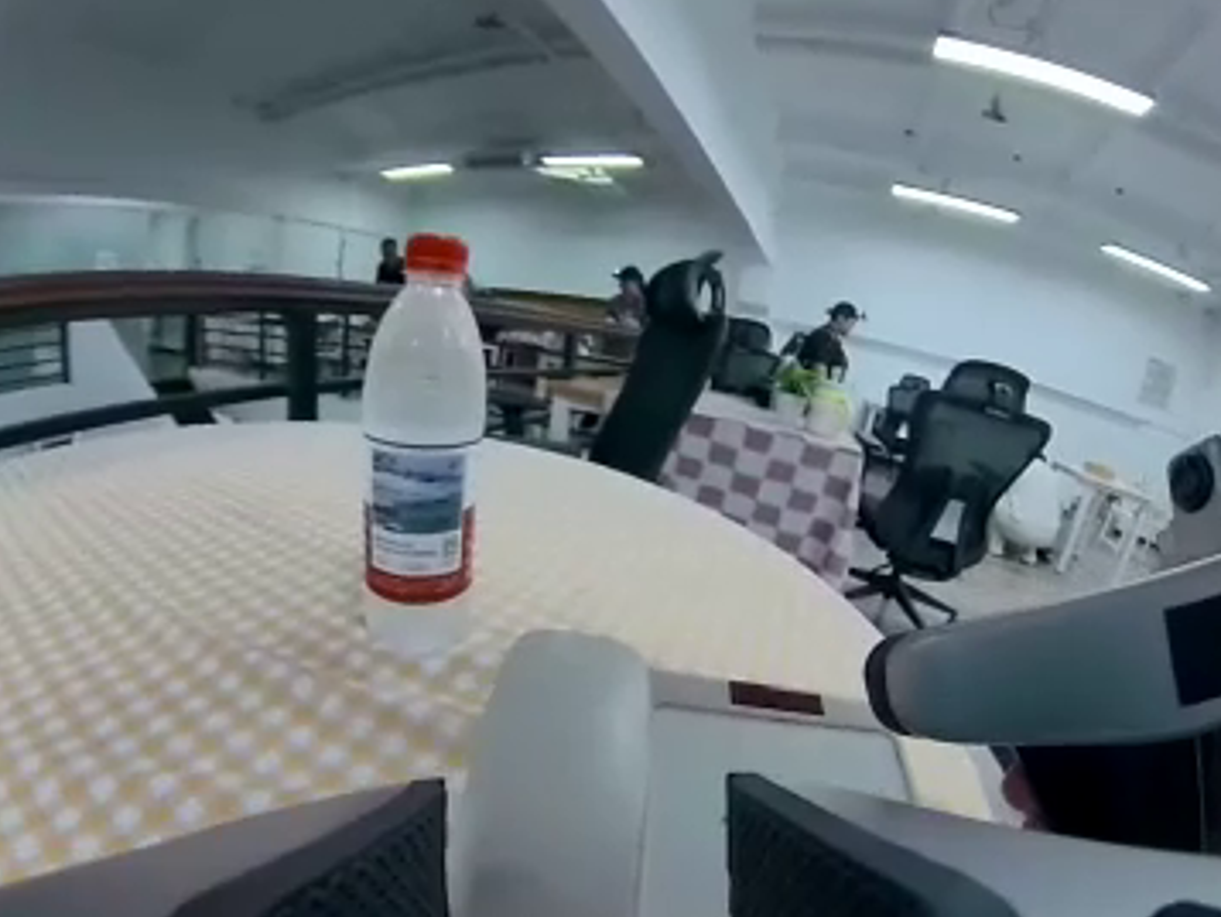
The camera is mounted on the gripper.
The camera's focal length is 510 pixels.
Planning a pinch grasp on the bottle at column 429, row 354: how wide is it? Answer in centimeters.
Around 5.4 cm.

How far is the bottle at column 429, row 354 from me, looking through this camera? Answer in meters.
Around 0.231 m.

